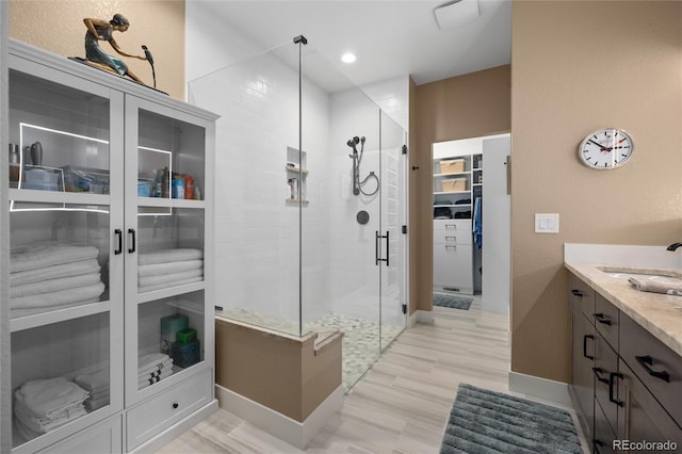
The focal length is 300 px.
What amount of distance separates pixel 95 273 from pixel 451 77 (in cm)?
370

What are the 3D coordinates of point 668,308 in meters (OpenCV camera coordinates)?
(1.01, 0.25, 0.94)

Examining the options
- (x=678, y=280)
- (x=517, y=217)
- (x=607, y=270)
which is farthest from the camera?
(x=517, y=217)

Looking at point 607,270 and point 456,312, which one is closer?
point 607,270

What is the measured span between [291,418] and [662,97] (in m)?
2.81

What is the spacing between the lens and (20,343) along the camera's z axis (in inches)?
48.9

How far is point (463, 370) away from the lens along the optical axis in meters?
2.44

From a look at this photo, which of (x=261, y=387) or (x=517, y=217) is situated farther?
(x=517, y=217)

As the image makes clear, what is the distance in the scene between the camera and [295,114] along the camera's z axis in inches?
71.1

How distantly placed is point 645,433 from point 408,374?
1648 mm

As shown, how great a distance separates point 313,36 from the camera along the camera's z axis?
105 inches

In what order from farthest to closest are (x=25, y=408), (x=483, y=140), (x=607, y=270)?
(x=483, y=140) → (x=607, y=270) → (x=25, y=408)

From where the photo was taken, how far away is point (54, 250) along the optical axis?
1287mm

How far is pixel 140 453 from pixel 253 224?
4.28 feet

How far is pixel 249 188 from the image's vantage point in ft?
6.68

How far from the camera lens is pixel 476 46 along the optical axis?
2867mm

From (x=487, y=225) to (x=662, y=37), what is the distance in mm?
2592

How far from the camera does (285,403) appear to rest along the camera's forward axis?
1.65m

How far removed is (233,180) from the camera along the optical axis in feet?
6.75

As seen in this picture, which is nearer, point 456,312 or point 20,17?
point 20,17

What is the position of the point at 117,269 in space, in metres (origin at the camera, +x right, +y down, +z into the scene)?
(-1.03, 0.20, 1.41)

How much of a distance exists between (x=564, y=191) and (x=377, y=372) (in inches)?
73.4

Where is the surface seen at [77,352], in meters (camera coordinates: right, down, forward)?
(-1.21, 0.57, 1.39)
